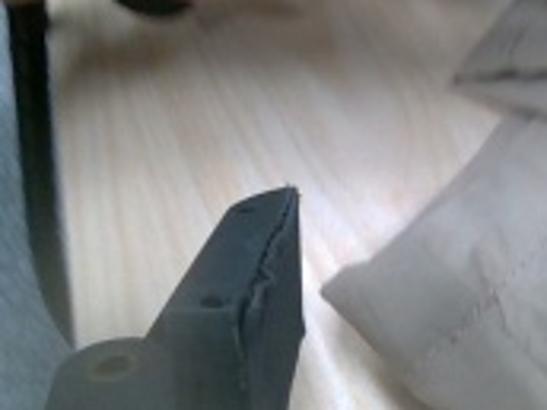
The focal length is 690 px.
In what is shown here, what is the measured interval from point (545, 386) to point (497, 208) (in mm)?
49

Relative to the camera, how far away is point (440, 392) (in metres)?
0.106

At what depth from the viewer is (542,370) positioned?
3.87 inches

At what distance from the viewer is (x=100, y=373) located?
0.067 metres

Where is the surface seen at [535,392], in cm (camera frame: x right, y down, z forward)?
(3.8, 2.7, 9.5)

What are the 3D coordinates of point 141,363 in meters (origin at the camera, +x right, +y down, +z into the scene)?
(-0.012, 0.015, 0.067)

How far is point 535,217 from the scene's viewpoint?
5.11 inches

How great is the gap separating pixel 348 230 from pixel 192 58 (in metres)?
0.080

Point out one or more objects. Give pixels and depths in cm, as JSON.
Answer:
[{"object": "crumpled khaki fabric shorts", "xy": [545, 360], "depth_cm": 10.0}]

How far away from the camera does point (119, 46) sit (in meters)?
0.216

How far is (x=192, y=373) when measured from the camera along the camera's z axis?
7.1 centimetres

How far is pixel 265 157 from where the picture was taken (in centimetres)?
16.9

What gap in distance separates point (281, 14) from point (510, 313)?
0.119 metres

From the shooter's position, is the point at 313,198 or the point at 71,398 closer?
the point at 71,398

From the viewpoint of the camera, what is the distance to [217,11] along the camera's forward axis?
208 millimetres

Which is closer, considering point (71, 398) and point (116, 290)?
point (71, 398)

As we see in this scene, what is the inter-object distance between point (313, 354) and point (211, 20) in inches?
4.69
